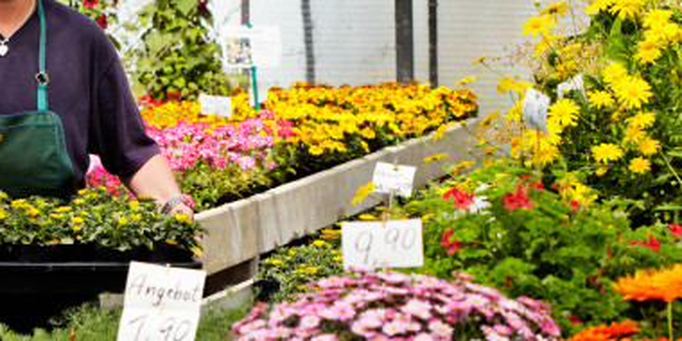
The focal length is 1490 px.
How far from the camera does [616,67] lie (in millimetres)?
3370

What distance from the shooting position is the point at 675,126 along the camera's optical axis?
3.34m

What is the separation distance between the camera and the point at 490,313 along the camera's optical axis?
2190 mm

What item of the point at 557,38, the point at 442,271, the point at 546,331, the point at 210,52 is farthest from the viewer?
the point at 210,52

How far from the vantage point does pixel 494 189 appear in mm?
2841

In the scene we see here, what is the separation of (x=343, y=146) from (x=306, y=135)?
0.66 feet

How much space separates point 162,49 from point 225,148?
6.60ft

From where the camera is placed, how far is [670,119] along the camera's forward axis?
3350 millimetres

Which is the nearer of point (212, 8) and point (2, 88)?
point (2, 88)

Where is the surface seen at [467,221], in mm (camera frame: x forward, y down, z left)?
(2775, 95, -235)

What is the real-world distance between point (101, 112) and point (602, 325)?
44.6 inches

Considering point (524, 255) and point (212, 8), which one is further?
point (212, 8)

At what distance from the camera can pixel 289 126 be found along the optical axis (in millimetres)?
5395

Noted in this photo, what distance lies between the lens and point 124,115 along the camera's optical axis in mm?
2976

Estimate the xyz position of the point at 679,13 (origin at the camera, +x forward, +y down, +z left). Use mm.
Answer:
(3805, -400, -860)

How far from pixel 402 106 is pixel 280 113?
824mm

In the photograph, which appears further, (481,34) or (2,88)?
(481,34)

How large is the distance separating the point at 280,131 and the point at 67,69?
7.92 feet

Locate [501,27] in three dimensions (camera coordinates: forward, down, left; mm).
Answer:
(7825, -748, -842)

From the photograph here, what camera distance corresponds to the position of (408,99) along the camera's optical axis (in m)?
6.58

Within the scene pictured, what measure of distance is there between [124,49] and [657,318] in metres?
4.89

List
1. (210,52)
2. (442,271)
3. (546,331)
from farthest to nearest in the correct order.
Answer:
(210,52) → (442,271) → (546,331)

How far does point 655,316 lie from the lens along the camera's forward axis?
8.22 feet
